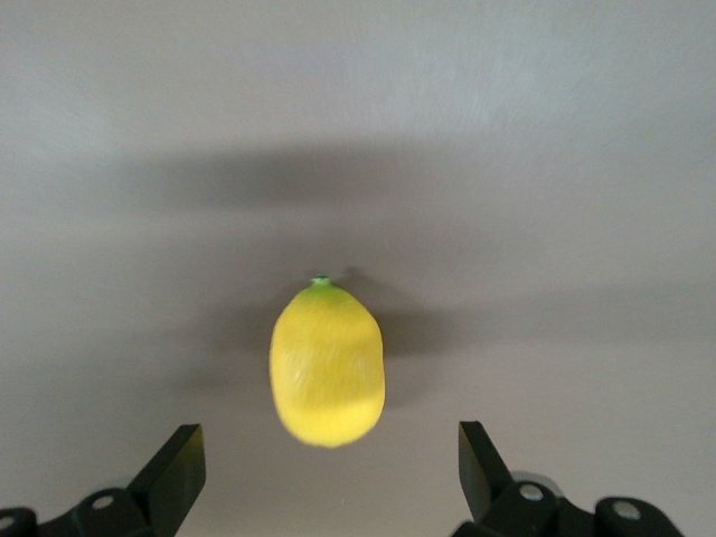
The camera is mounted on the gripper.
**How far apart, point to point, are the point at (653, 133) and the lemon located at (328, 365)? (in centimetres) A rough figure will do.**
20 centimetres.

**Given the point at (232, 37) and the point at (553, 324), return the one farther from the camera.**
The point at (553, 324).

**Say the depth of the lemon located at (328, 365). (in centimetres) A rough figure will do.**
21 centimetres.

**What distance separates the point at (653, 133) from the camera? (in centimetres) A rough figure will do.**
22 centimetres.

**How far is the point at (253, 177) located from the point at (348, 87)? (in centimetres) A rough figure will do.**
7 centimetres.

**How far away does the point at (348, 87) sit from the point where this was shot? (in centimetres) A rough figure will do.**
22 centimetres.

